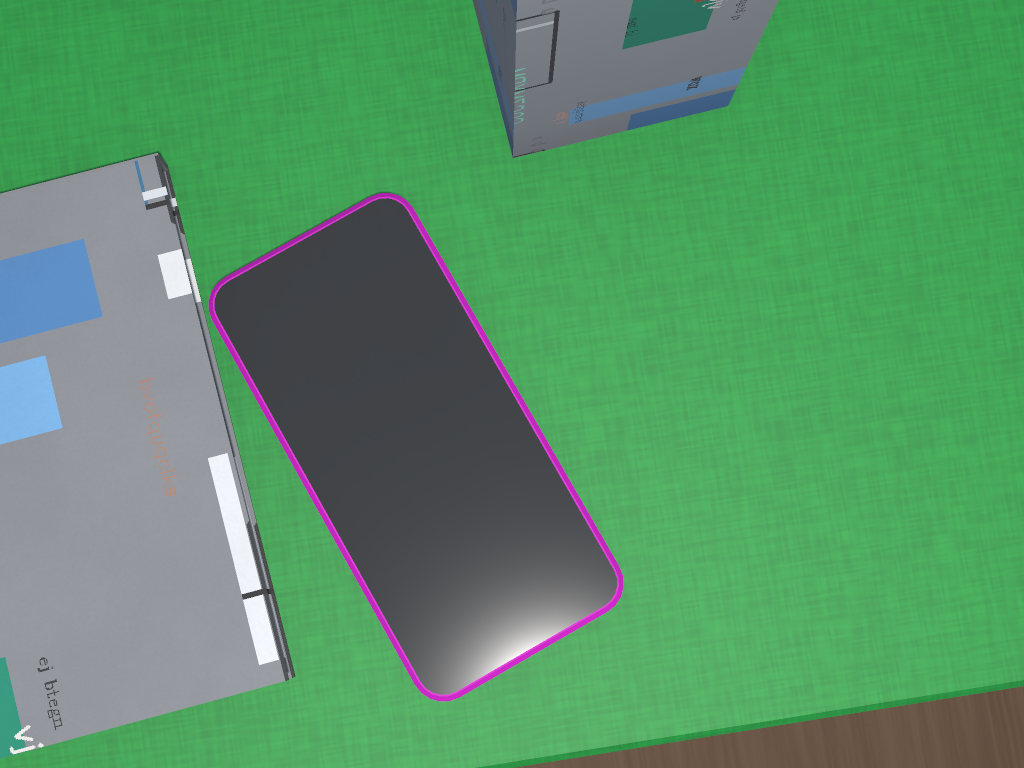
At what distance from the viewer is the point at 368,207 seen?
492 millimetres

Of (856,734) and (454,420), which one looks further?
(856,734)

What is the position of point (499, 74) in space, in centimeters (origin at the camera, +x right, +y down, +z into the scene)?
(-0.4, -8.9, 47.1)

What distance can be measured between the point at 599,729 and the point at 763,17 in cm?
20.9

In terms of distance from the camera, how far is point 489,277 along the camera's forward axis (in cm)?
49.8

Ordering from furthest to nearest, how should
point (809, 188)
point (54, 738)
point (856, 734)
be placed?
point (856, 734) → point (809, 188) → point (54, 738)

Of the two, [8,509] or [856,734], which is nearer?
[8,509]

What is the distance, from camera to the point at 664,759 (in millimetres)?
1286

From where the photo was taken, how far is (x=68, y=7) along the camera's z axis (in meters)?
0.51

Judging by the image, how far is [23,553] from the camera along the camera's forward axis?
472mm

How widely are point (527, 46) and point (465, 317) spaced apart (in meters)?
0.11

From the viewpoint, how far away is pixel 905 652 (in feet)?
1.59

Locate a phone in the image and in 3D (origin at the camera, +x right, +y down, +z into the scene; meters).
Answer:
[415, 446], at (-0.028, 0.018, 0.483)

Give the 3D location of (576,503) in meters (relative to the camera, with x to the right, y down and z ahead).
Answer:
(0.019, 0.035, 0.482)

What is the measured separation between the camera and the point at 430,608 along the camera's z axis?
0.48m

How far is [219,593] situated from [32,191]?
0.13m

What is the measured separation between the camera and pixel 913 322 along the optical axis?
0.50 meters

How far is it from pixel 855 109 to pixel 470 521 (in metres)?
0.17
